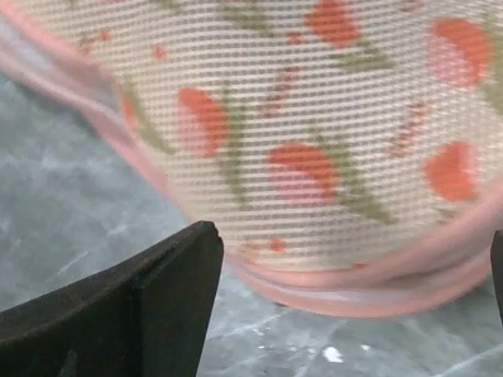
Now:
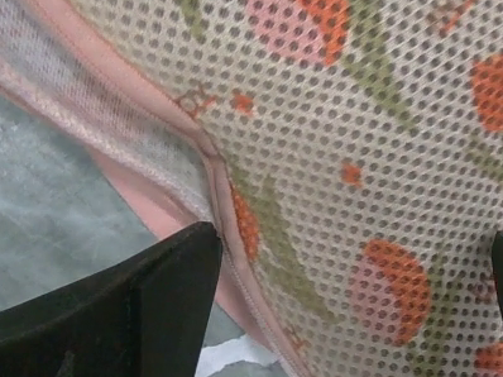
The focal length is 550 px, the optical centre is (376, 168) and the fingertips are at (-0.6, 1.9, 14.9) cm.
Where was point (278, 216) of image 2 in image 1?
[136, 97]
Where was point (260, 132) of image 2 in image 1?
[117, 48]
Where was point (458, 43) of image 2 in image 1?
out of view
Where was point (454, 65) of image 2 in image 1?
out of view
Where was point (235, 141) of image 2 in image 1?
[108, 59]
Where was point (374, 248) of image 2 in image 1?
[185, 95]
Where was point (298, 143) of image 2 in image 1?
[134, 47]
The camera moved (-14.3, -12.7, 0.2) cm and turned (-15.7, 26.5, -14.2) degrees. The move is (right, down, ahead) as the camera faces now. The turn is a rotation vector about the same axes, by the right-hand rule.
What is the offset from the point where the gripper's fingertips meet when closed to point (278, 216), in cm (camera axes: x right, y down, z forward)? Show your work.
Match in image 1: (136, 97)
Lens distortion: small
With the camera's turn undone = (136, 97) rotated by (15.7, -26.5, 14.2) degrees = (-274, -278)
Shift in x = -274 − 278 = -552 px
Pixels from centre = -274 − 376 = -650 px
Depth = (focal length × move right − pixels from centre × move ahead) ÷ shift = (550 × (-14.3) − (-650) × 0.2) ÷ (-552) = (-7865 − (-130)) ÷ (-552) = -7735 ÷ (-552) = 14.0 cm
Right of the camera = (x − centre x) × depth ÷ focal length = (278 − 376) × 14.0 ÷ 550 = -2.5 cm
Down from the camera = (y − centre y) × depth ÷ focal length = (216 − 168) × 14.0 ÷ 550 = 1.2 cm
From the fingertips = (right, down, depth) − fingertips = (-2.5, 1.2, 14.0) − (-0.6, 1.9, 14.9) = (-1.9, -0.7, -0.9) cm
Between the fingers? maybe
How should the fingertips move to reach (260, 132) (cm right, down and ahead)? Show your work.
Match in image 1: (117, 48)
Lens distortion: small
With the camera's turn undone = (117, 48) rotated by (15.7, -26.5, 14.2) degrees = (-315, -386)
Shift in x = -315 − 260 = -575 px
Pixels from centre = -315 − 376 = -691 px
Depth = (focal length × move right − pixels from centre × move ahead) ÷ shift = (550 × (-14.3) − (-691) × 0.2) ÷ (-575) = (-7865 − (-138.2)) ÷ (-575) = -7726.8 ÷ (-575) = 13.4 cm
Right of the camera = (x − centre x) × depth ÷ focal length = (260 − 376) × 13.4 ÷ 550 = -2.8 cm
Down from the camera = (y − centre y) × depth ÷ focal length = (132 − 168) × 13.4 ÷ 550 = -0.9 cm
From the fingertips = (right, down, depth) − fingertips = (-2.8, -0.9, 13.4) − (-0.6, 1.9, 14.9) = (-2.2, -2.8, -1.5) cm
Between the fingers? no
